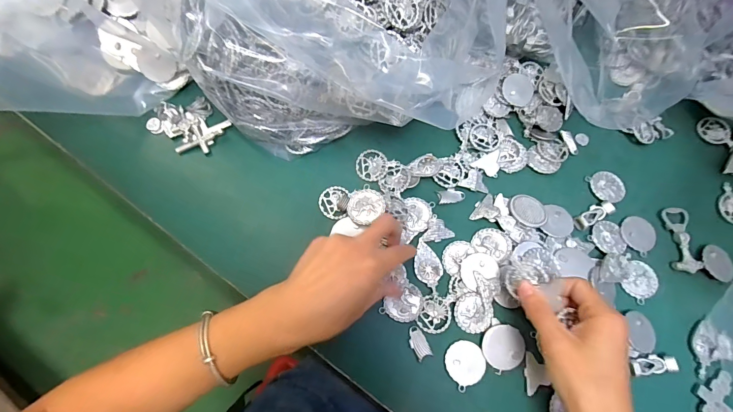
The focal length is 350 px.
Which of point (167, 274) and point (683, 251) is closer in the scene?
point (683, 251)

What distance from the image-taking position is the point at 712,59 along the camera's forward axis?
0.399 m

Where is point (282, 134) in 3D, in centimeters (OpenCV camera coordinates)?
(-8.7, -7.4, 36.6)

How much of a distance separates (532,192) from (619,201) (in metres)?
0.093

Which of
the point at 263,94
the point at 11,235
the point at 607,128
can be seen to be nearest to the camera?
the point at 263,94

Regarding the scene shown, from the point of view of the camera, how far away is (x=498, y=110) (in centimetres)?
40.0

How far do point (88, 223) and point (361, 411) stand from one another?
1045 mm

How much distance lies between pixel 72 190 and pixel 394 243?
1.195 m

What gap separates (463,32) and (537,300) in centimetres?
27.8

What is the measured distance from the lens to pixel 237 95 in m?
0.327

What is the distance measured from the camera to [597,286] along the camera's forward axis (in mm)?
338

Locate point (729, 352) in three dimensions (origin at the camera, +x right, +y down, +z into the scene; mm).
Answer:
(344, 138, 334)

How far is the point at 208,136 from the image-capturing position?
376 mm

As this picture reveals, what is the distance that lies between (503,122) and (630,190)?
0.156 meters

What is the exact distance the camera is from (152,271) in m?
1.040

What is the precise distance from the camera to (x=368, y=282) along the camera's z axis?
0.271 meters

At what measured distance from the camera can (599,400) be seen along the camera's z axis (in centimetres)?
24.0

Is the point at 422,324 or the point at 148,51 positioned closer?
the point at 422,324

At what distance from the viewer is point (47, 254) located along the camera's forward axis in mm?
1033

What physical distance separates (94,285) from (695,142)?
1.340m

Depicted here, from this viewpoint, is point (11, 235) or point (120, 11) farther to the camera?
point (11, 235)

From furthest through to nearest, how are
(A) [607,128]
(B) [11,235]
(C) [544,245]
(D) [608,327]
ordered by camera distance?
(B) [11,235] → (A) [607,128] → (C) [544,245] → (D) [608,327]

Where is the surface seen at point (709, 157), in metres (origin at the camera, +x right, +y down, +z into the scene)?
(0.391, -0.055, 0.402)
